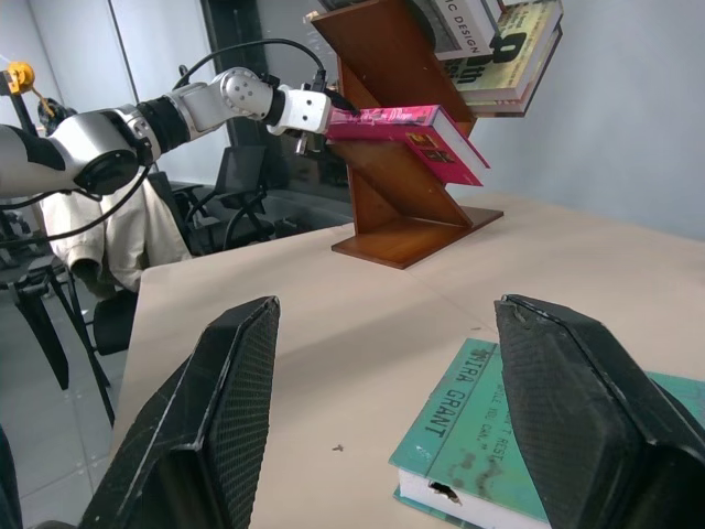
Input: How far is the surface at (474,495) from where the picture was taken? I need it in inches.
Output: 10.1 inches
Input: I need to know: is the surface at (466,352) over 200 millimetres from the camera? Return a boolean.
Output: true
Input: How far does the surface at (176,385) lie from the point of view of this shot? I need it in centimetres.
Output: 6.8 centimetres
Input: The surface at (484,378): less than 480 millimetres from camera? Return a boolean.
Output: true
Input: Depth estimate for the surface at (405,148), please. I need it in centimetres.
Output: 61.2 centimetres
